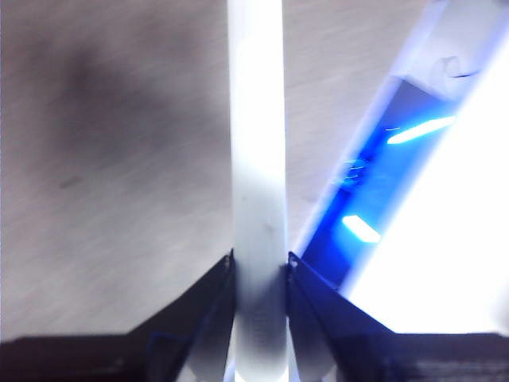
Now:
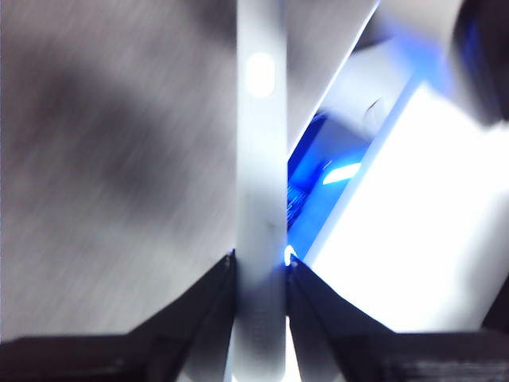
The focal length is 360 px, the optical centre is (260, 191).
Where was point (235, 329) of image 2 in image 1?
moved
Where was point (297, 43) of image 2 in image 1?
out of view
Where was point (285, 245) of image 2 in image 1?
moved
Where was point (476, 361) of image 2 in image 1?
on the gripper
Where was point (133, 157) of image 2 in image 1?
hidden
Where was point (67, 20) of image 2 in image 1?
out of view
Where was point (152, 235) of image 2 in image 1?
hidden
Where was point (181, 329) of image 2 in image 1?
on the gripper
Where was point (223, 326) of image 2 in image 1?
on the gripper
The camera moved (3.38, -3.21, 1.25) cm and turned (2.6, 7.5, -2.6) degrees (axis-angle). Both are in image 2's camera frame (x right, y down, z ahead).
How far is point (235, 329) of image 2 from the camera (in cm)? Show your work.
Match in image 1: it moved, so can't triangulate
Depth by eye ≈ 11.6 cm
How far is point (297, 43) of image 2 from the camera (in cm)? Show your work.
Match in image 1: out of view, so can't triangulate
Depth by eye ≈ 22.9 cm
